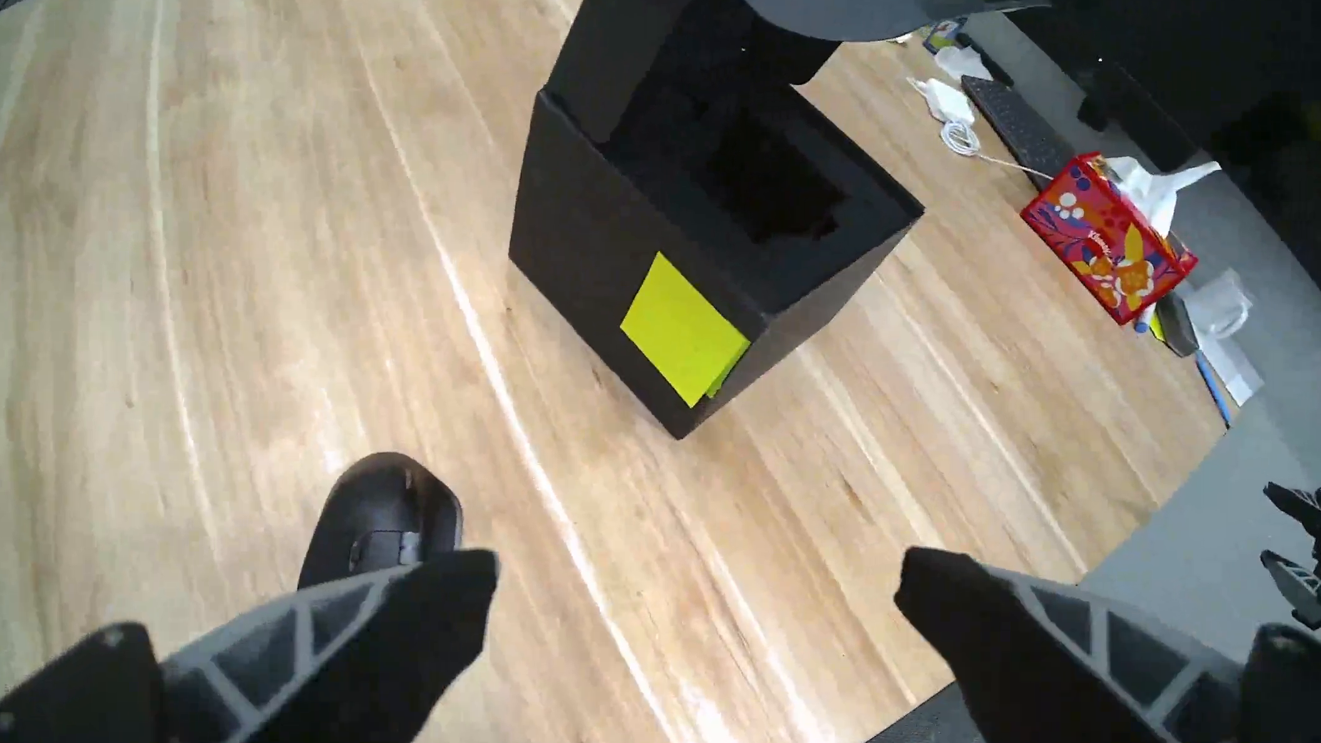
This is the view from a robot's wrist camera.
What gripper opening do I need for the red floral tissue box @ (1085, 222)? Report lengths in cm. Roughly is fine. Leave out the unit. 12
Camera distance of the red floral tissue box @ (1085, 222)? Report lengths in cm. Roughly is fine. Leave out the unit. 83
